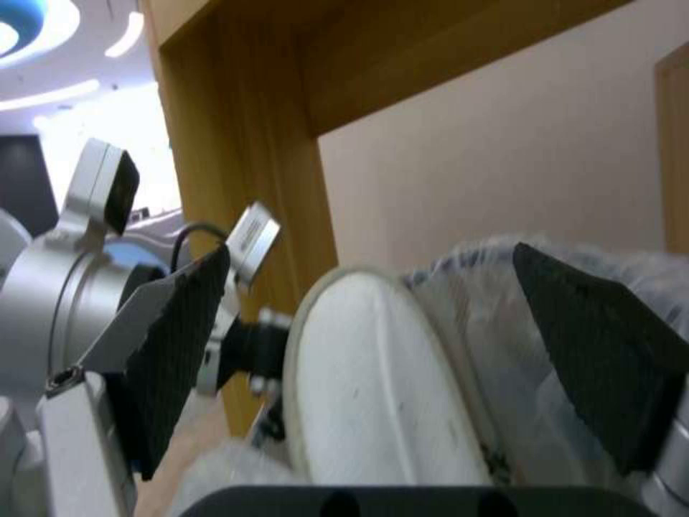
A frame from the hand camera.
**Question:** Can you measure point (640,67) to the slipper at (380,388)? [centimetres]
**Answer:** It's about 87.6cm.

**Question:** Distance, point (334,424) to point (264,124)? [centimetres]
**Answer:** That's roughly 63.9cm.

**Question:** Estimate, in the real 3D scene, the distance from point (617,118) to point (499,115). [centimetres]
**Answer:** Somewhere around 24.2cm.

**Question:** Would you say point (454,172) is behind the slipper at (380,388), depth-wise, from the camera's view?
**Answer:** yes

